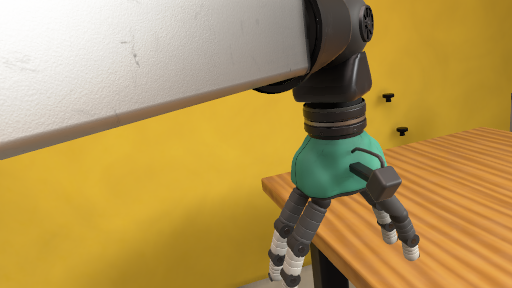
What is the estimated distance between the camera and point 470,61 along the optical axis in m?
2.079

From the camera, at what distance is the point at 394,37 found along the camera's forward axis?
74.83 inches

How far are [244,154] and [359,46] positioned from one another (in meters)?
1.493

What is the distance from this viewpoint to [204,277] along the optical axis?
1.862 metres

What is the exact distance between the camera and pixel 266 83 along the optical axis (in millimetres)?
200

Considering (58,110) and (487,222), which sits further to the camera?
(487,222)

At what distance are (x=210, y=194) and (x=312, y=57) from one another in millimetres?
1592

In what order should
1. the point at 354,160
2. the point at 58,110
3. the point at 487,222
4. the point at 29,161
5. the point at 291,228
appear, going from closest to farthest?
the point at 58,110 < the point at 354,160 < the point at 291,228 < the point at 487,222 < the point at 29,161

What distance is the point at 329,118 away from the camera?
32.3 cm

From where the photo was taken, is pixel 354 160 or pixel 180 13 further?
pixel 354 160

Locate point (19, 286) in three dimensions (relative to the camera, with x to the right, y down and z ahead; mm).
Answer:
(-1051, 633, 1602)

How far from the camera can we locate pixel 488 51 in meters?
2.102

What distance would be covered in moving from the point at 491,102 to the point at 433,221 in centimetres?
174.2

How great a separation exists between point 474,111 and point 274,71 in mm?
2359

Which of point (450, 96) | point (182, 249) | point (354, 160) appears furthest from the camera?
point (450, 96)

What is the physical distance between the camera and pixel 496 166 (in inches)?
43.35

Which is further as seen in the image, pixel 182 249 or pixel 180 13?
pixel 182 249

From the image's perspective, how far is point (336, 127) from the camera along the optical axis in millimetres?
326

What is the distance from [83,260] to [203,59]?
5.861ft

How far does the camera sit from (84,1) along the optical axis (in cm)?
11.2

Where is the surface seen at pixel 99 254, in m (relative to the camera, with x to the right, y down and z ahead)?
(-0.728, 0.514, 1.678)

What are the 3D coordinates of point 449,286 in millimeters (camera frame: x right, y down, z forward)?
(336, 248, 627)

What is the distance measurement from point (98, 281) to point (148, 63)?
1.849 meters
